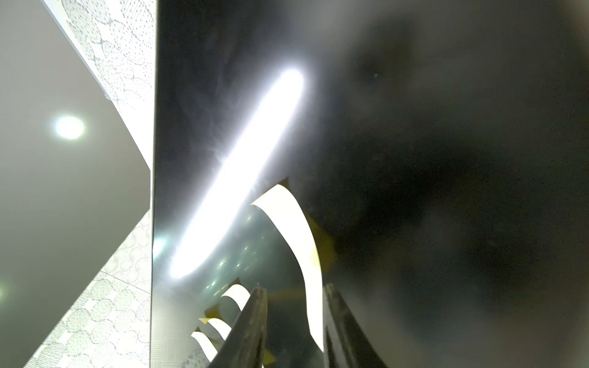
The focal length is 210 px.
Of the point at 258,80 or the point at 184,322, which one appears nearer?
the point at 258,80

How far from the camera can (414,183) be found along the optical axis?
80mm

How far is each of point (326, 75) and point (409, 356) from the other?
146 millimetres

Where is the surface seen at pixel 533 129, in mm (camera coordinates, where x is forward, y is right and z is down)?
(62, 73, -15)

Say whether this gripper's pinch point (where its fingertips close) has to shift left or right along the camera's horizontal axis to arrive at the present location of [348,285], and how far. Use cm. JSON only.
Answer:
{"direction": "right", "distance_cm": 3.0}

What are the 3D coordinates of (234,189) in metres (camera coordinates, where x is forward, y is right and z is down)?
(0.112, -0.031, 0.004)

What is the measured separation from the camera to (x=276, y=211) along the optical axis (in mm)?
108

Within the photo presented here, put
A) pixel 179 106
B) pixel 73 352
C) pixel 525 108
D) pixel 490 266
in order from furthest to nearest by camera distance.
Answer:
pixel 73 352 → pixel 179 106 → pixel 490 266 → pixel 525 108

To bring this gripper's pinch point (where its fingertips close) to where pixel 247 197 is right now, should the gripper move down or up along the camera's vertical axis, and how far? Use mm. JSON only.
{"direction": "up", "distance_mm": 42}

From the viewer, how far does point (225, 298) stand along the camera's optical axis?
0.159 meters

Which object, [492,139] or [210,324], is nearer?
[492,139]

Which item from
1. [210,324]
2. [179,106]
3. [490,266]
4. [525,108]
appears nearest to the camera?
[525,108]

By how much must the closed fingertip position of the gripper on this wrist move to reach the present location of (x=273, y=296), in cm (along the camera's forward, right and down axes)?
(4.3, -1.3, 2.1)

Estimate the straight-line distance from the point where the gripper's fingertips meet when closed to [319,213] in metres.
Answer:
0.038

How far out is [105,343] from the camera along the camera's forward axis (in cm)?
67.4

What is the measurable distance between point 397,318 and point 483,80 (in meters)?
0.107

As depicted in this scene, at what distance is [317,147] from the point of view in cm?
8.7

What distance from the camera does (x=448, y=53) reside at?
0.062 metres

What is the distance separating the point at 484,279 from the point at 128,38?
0.564 m

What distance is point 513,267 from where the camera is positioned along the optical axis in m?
0.080

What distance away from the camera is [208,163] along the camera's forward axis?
11.2 centimetres

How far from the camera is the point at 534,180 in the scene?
67 millimetres

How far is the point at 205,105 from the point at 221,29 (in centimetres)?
3.1

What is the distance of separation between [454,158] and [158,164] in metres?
0.147

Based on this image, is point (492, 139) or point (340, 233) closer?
point (492, 139)

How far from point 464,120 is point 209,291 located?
0.185 meters

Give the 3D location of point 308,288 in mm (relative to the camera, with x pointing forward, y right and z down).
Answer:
(123, 10, 60)
